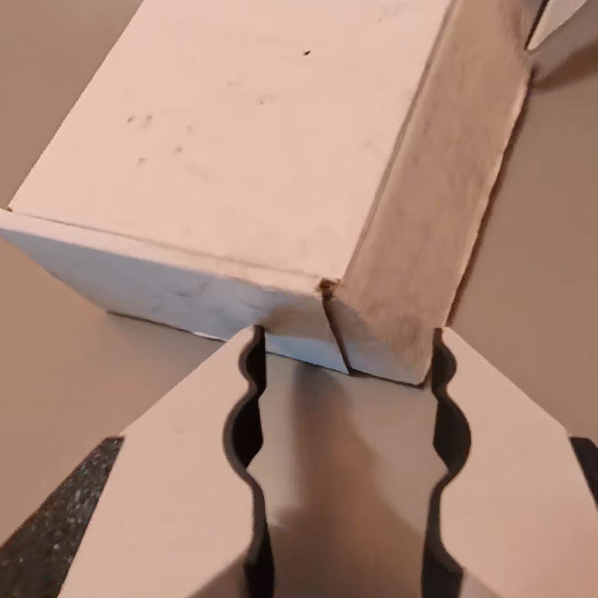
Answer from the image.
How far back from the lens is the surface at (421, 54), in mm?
The surface at (421, 54) is at a depth of 155 millimetres.
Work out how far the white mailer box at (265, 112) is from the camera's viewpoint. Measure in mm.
The camera is separated from the white mailer box at (265, 112) by 159 millimetres.
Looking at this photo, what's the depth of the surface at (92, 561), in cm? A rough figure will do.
In camera coordinates, the surface at (92, 561) has a depth of 7 centimetres.
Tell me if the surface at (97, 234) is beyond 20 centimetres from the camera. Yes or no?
no
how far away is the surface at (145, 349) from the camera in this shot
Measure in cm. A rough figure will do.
The surface at (145, 349) lies at roughly 19 centimetres from the camera.
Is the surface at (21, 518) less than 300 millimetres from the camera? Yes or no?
yes
